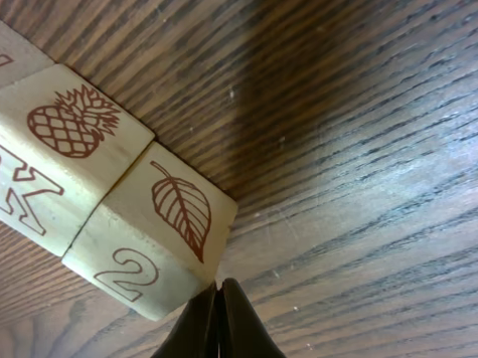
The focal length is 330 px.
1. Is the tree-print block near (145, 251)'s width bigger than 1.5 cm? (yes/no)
yes
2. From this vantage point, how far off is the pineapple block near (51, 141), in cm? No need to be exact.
It's 7 cm away.
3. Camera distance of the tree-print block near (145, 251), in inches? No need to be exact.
The camera is 3 in from the tree-print block near (145, 251).
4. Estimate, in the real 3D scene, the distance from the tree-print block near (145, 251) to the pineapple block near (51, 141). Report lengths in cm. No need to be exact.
About 3 cm apart.
